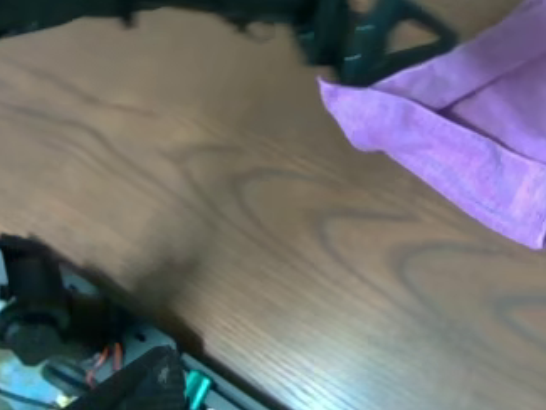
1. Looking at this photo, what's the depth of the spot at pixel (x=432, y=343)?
44.6 centimeters
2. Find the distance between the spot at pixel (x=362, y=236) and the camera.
51.4 centimeters
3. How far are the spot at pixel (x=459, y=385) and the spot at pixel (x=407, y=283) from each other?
9.7 centimeters
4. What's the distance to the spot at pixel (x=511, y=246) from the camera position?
44.2 centimeters
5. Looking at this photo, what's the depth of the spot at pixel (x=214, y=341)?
54.8 centimeters
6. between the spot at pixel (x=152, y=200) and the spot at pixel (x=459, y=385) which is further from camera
The spot at pixel (x=152, y=200)
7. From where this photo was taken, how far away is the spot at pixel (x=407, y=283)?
47.6 centimeters
